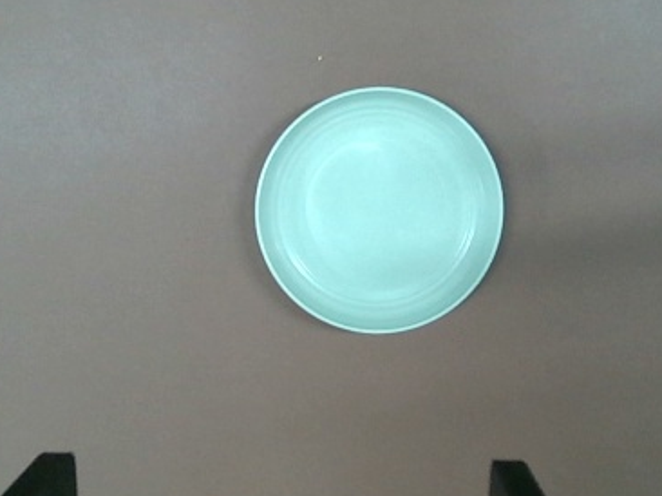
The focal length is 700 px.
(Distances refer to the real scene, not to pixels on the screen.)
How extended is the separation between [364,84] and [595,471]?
0.359m

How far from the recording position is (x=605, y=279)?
0.539 m

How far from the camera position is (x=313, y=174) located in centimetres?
53.1

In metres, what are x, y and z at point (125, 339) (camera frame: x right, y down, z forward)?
(-0.164, 0.073, 0.561)

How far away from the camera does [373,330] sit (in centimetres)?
54.1

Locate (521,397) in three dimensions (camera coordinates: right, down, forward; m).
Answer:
(0.151, 0.118, 0.558)

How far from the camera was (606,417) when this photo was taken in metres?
0.559

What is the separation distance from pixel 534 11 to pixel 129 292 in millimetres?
373

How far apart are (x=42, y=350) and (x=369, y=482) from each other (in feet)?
0.938

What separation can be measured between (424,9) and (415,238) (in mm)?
169

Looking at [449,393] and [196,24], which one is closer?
[196,24]

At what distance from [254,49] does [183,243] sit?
15.8 centimetres

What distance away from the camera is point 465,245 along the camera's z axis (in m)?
0.532

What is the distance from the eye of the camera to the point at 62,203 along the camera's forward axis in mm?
542

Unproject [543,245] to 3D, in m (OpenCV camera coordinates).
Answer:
(0.162, -0.002, 0.536)

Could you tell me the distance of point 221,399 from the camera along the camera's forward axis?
0.568 metres

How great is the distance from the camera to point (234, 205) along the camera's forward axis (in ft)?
1.779

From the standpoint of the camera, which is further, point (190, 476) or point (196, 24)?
point (190, 476)

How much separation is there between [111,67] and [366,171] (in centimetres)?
20.7

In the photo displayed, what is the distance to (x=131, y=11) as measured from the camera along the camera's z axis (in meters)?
0.515
